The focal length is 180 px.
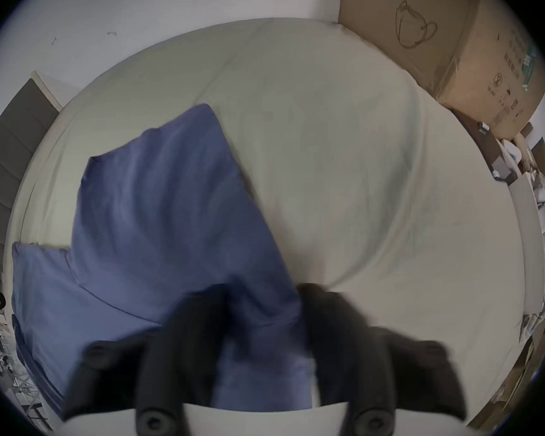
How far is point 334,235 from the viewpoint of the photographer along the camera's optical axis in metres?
0.11

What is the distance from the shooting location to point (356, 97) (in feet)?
0.54

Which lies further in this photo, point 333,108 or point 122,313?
point 333,108

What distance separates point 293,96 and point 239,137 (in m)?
0.08

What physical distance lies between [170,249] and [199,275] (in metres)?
0.03

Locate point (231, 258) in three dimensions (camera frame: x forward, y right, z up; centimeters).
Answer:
(11.3, -2.6, -2.6)

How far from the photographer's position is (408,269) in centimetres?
10.3

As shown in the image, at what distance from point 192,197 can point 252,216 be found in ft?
0.16

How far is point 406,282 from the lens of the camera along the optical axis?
0.328 feet

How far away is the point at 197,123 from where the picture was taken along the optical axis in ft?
0.48

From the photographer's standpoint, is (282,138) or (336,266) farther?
(282,138)

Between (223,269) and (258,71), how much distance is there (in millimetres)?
241

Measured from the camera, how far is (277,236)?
0.11 metres

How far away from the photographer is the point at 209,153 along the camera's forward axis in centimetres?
13.6

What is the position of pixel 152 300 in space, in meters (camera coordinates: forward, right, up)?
(0.104, -0.087, -0.061)

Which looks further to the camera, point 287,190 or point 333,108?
point 333,108

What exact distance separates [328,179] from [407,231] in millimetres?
73

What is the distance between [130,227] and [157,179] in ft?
0.15

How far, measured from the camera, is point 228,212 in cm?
12.1

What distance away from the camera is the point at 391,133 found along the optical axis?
0.474 ft

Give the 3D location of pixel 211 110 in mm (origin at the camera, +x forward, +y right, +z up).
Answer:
(154, -60, 108)
